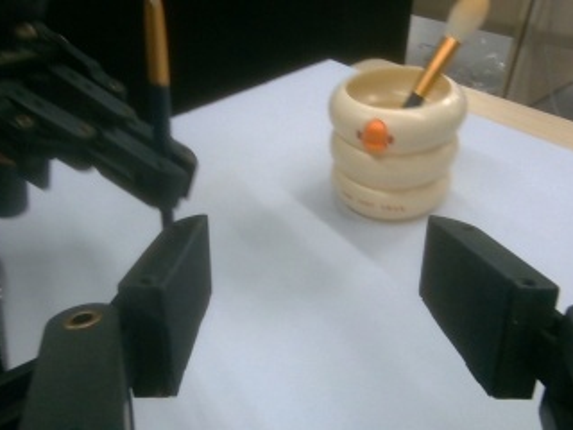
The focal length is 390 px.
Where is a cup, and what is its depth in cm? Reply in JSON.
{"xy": [393, 144], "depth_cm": 26.8}
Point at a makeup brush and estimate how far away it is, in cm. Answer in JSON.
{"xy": [466, 17], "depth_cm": 27.7}
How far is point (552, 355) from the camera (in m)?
0.065
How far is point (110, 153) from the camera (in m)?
0.169
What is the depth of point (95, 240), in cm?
34.2
